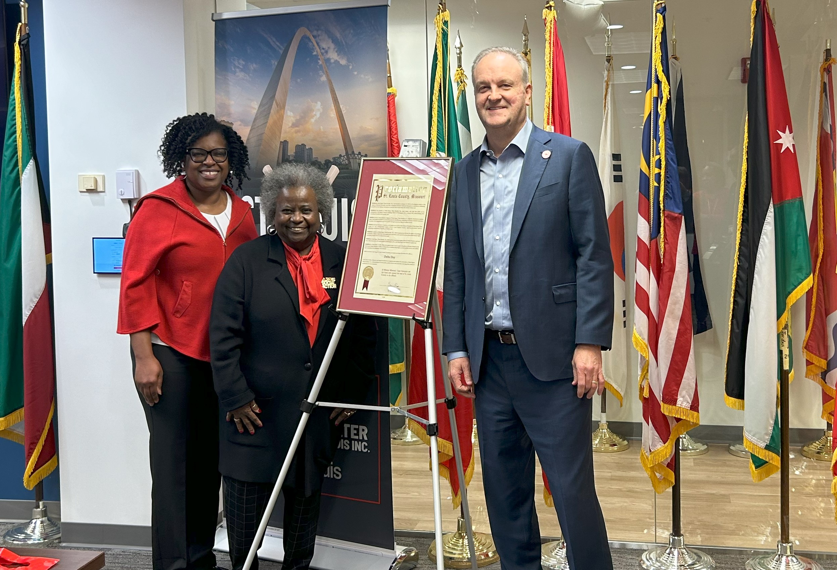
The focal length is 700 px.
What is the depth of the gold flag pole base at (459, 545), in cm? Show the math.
Opposite edges: (427, 553), (497, 553)
Physical span ≈ 28.6 cm
Apparent span = 497 - 427 = 70 px
Depth = focal length · physical span / apparent span = 700 · 28.6 / 70 = 286.0 cm
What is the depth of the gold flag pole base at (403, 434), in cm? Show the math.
Opposite edges: (391, 439), (420, 439)
Physical span ≈ 12.9 cm
Apparent span = 420 - 391 = 29 px
Depth = focal length · physical span / apparent span = 700 · 12.9 / 29 = 311.4 cm
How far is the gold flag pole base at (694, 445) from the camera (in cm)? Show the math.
Opposite edges: (679, 446), (707, 446)
Physical span ≈ 11.8 cm
Apparent span = 707 - 679 = 28 px
Depth = focal length · physical span / apparent span = 700 · 11.8 / 28 = 295.0 cm
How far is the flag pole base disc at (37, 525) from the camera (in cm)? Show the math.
Opposite edges: (3, 535), (61, 534)
Physical span ≈ 26.1 cm
Apparent span = √((61 - 3)² + (535 - 534)²) = 58 px
Depth = focal length · physical span / apparent span = 700 · 26.1 / 58 = 315.0 cm
